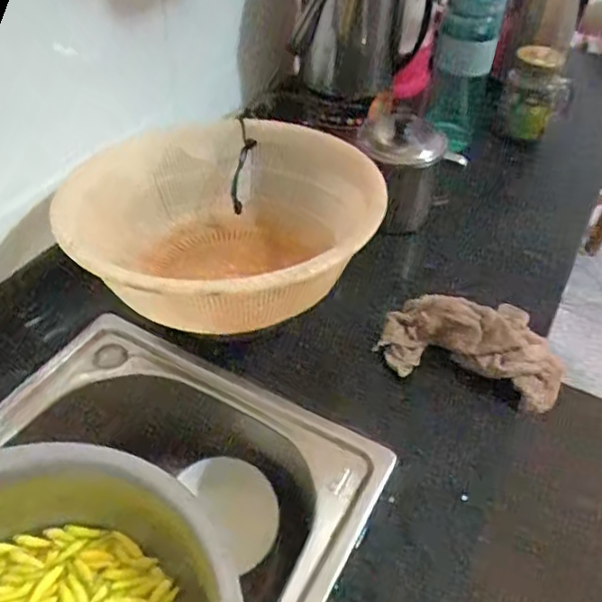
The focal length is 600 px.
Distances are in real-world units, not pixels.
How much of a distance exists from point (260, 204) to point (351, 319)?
168mm

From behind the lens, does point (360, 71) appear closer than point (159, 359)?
No

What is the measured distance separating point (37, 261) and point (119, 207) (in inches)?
4.03

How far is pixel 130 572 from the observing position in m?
0.536

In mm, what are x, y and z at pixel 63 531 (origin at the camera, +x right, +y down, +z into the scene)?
(-220, 213, 557)

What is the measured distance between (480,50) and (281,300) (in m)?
0.510

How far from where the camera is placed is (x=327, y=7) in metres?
0.814

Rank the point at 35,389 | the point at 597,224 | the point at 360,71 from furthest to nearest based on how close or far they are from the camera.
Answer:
the point at 597,224
the point at 360,71
the point at 35,389

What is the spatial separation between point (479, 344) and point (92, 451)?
38.7cm

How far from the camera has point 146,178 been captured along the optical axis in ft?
2.169

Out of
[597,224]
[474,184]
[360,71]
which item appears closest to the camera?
[474,184]

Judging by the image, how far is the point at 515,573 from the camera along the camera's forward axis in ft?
3.882

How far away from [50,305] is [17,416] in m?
0.125

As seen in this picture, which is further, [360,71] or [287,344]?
[360,71]

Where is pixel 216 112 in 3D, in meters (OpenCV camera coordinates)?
(-0.152, -0.340, 1.084)

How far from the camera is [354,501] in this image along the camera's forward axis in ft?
1.778

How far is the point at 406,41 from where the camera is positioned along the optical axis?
0.898 metres

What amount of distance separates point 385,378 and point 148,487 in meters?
0.262

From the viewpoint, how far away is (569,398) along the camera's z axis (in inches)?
56.03

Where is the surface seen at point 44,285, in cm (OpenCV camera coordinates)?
(-27.3, -1.7, 64.0)

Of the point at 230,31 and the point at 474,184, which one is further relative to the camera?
the point at 230,31

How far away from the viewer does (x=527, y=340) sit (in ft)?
2.058

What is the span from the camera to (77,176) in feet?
1.938
